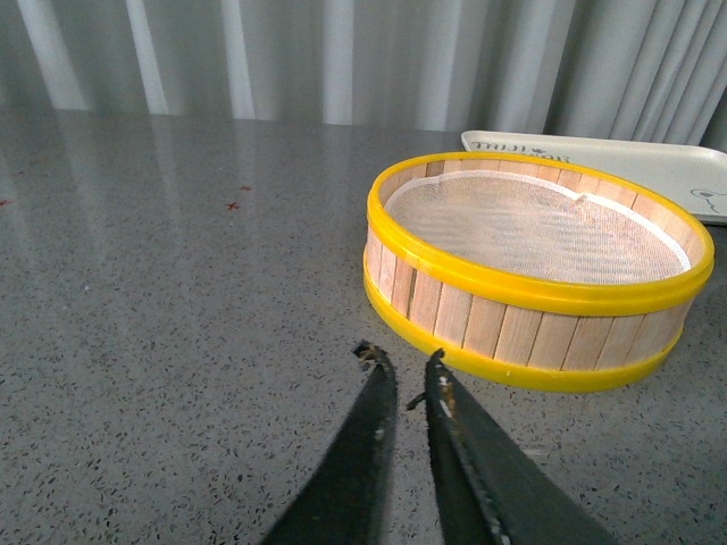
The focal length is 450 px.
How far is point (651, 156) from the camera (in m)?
0.68
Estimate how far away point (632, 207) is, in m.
0.35
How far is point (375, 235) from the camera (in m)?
0.29
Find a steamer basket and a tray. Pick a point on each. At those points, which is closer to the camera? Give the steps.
Steamer basket: pixel (511, 328), depth ≈ 23.6 cm
Tray: pixel (687, 175), depth ≈ 61.1 cm
Depths: 23.6 < 61.1
Answer: steamer basket
